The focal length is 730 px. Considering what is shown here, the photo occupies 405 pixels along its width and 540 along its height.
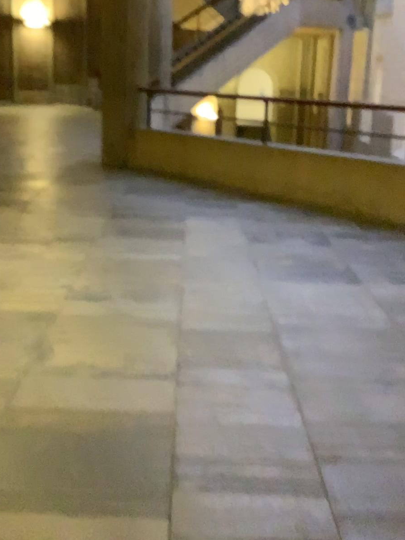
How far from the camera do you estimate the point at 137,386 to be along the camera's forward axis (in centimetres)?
279

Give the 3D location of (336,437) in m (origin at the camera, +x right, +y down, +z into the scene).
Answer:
(0.45, 0.56, 2.50)

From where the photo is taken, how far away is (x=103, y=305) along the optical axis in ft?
12.0

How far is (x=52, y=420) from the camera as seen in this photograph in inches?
98.8

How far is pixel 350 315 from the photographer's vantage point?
3.70 meters

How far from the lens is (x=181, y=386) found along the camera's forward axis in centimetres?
281

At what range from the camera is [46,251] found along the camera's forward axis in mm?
4549

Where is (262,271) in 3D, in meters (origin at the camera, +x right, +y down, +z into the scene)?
(0.36, 0.01, 4.38)

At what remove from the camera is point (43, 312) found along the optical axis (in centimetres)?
352

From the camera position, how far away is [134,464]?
227 cm

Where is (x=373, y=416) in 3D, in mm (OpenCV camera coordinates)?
(608, 520, 2655)

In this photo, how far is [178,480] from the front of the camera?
7.20 feet

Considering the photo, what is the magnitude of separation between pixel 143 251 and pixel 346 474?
2631 millimetres
